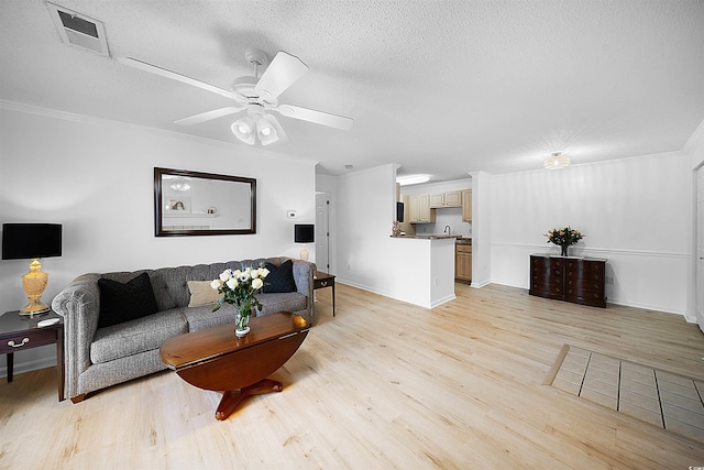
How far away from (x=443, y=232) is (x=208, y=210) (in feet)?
17.4

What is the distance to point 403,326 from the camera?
3.36 m

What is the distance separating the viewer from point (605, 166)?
4.30 meters

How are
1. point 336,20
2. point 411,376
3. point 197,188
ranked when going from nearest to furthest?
point 336,20, point 411,376, point 197,188

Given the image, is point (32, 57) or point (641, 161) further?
point (641, 161)

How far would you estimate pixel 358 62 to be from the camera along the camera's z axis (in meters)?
1.70

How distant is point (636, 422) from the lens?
1.75 metres

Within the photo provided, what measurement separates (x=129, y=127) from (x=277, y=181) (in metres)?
1.75

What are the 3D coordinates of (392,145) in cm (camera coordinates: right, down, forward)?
(54, -119, 351)

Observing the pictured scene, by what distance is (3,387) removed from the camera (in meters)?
2.08

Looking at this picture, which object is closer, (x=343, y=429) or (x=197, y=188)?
(x=343, y=429)

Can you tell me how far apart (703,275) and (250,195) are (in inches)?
223

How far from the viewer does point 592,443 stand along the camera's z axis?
1578mm

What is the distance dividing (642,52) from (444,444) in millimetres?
2628

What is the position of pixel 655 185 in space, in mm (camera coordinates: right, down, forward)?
(4504, -736, 3908)

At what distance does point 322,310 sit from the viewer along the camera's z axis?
3.94 metres

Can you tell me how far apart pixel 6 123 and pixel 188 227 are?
1623 mm

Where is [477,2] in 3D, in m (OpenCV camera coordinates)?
(0.59, -1.09, 1.24)

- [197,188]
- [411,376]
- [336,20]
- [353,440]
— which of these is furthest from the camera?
[197,188]

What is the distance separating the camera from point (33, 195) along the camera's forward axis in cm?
239

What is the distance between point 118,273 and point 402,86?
10.6 ft

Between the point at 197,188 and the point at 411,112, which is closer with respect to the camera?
the point at 411,112

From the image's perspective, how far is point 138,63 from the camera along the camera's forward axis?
1.23 metres
